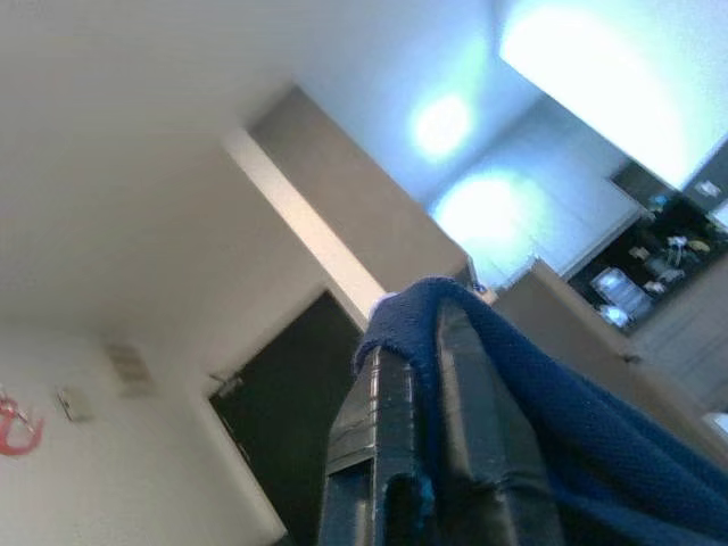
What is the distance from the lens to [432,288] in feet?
0.330

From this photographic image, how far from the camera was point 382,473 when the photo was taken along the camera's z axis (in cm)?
6.2

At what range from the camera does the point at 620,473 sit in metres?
0.084

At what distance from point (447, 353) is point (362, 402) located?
1.8cm

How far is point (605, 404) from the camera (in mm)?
91

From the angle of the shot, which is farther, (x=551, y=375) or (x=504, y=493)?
(x=551, y=375)

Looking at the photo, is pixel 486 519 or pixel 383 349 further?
pixel 383 349

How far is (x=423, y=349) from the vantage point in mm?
81

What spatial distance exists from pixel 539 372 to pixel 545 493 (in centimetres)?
3.0

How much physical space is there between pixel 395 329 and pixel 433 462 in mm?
26

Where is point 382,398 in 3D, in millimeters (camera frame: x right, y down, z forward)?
(2, 20, 71)

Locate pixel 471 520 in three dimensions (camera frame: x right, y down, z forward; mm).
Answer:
(14, 33, 60)

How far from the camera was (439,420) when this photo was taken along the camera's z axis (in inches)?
2.86

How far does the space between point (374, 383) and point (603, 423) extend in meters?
0.046

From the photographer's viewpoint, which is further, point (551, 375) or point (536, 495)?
point (551, 375)

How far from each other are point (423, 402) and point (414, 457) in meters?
0.012

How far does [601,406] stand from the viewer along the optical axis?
0.291 feet

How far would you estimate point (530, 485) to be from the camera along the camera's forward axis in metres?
0.063

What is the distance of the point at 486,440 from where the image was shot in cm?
6.5

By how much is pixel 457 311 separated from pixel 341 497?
0.044 metres

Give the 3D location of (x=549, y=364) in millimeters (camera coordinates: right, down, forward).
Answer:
(36, 19, 92)
